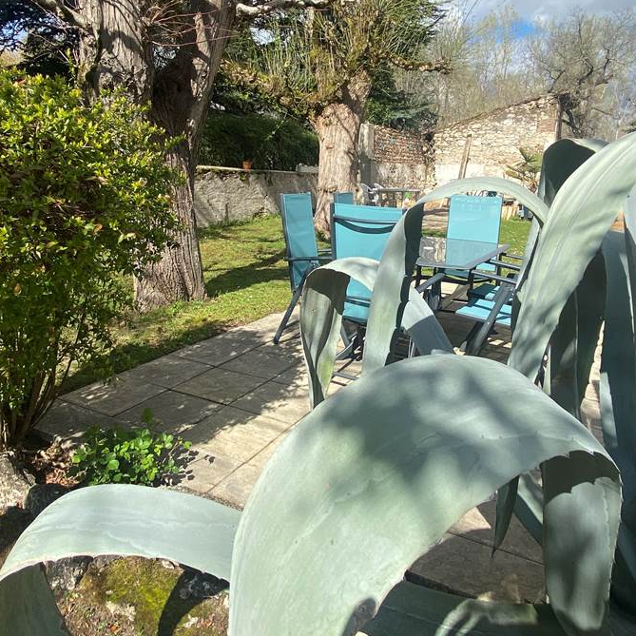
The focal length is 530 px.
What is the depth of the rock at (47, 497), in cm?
209.0
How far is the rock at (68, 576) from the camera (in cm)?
184.2
